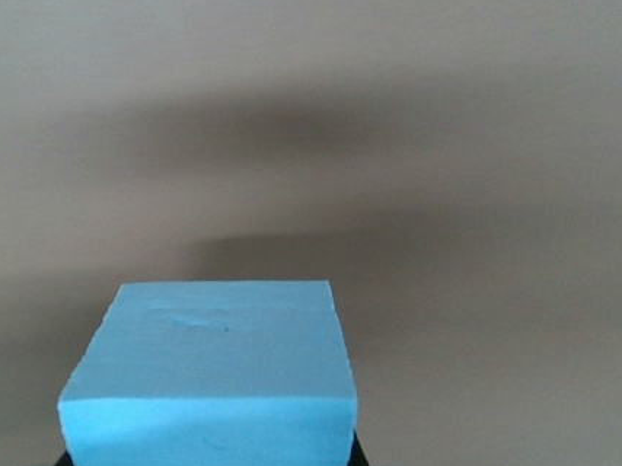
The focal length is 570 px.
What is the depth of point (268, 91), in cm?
23.0
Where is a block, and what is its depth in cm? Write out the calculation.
Location: (209, 401)
Opposite edges: (61, 423), (354, 423)
Size in the image = 354 - 61 = 293 px
True size: about 6.6 cm
Depth = focal length * true size / size in the image = 570 * 6.6 / 293 = 12.8 cm
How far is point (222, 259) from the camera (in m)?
0.253
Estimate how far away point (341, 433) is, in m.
0.130
